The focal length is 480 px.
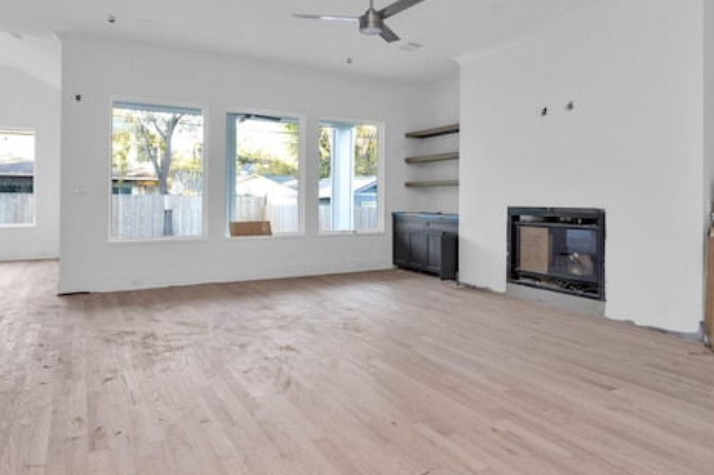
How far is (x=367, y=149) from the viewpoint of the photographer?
7.93 metres

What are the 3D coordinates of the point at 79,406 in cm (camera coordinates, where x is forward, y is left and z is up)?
(268, 153, -92)

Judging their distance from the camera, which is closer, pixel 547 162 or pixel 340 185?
pixel 547 162

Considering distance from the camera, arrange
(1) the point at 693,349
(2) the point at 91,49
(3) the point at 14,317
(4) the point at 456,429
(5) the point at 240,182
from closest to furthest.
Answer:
(4) the point at 456,429, (1) the point at 693,349, (3) the point at 14,317, (2) the point at 91,49, (5) the point at 240,182

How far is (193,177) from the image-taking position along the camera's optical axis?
647 cm

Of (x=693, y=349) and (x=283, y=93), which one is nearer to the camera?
(x=693, y=349)

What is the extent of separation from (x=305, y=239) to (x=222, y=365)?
3982mm

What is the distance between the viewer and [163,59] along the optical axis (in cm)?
604

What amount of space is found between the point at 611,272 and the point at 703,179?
115 cm

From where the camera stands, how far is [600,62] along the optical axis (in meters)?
4.69

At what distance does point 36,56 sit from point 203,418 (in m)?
7.08

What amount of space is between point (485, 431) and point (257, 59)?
5.66 meters

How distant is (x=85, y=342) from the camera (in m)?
3.88

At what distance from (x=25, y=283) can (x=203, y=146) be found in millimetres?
2993

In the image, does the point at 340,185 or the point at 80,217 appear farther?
the point at 340,185

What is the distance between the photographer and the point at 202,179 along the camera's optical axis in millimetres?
6459

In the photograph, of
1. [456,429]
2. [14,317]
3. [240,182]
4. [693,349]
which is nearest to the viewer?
[456,429]

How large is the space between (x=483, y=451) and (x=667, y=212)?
10.2 ft

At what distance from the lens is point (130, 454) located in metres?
2.19

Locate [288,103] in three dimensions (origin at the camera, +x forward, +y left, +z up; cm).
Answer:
(697, 101, 197)

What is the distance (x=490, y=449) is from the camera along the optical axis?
2269mm

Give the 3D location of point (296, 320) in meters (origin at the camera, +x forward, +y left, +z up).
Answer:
(4.58, 0.57, -0.77)

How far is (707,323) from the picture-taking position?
12.9 feet
